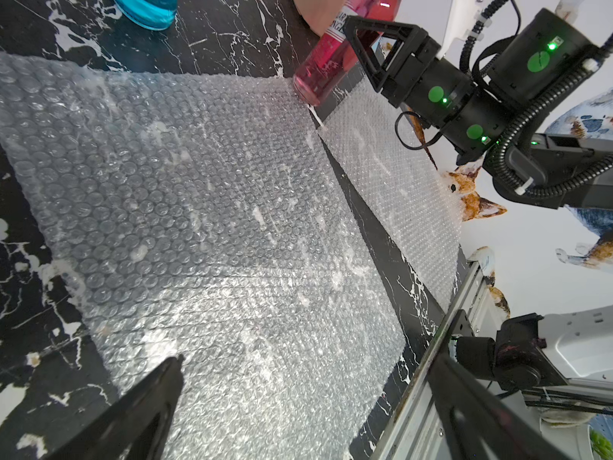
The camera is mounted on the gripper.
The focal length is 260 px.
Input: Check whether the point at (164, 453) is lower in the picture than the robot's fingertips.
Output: Yes.
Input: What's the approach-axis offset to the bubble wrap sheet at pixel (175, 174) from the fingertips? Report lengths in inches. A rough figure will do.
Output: 6in.
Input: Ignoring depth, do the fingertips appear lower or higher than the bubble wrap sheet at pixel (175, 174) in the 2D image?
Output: Lower.
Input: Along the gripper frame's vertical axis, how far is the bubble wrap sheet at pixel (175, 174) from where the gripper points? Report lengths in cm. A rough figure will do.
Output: Up by 2cm.
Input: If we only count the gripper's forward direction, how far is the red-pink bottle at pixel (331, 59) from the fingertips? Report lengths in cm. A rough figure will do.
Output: 32cm.
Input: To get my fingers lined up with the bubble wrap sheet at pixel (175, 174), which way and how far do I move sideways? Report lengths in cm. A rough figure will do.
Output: Left by 12cm.
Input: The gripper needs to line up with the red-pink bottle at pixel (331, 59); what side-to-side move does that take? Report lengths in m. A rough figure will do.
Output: Right by 0.03m.
